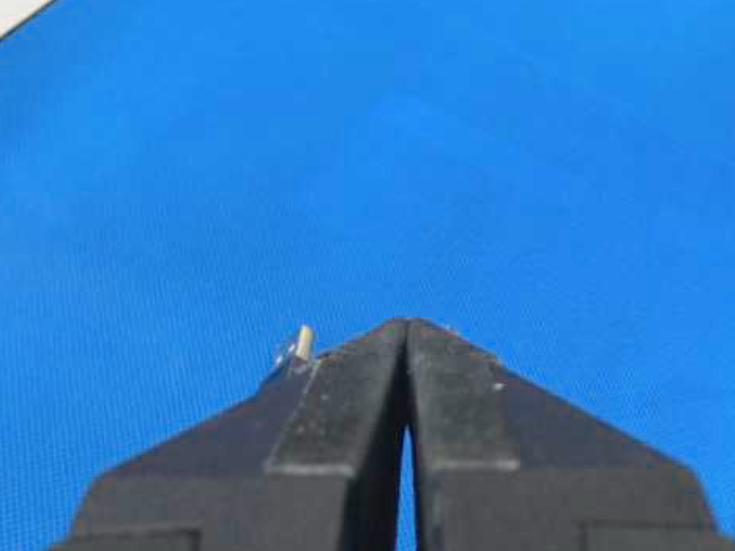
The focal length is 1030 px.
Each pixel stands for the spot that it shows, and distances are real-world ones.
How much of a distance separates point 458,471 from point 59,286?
0.243m

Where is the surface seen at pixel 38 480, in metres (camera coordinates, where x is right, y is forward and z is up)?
(-0.088, 0.276, -0.055)

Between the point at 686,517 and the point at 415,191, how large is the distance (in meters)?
0.288

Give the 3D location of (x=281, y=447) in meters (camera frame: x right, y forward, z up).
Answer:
(-0.008, 0.101, -0.017)

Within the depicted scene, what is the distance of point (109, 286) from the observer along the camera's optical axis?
12.50 inches

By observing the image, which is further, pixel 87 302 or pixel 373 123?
pixel 373 123

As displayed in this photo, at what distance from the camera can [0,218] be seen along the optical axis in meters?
0.331

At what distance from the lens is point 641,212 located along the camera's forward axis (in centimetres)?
37.2

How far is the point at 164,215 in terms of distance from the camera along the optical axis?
13.38 inches

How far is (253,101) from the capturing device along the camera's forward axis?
0.383m

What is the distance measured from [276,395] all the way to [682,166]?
1.008 ft

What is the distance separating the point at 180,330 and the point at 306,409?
0.669 feet

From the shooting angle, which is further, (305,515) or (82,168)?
(82,168)

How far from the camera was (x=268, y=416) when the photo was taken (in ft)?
0.363

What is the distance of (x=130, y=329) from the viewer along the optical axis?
308 mm

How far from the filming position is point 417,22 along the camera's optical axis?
428 millimetres

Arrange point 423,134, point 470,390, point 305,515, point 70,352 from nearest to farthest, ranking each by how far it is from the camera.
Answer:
point 305,515 < point 470,390 < point 70,352 < point 423,134
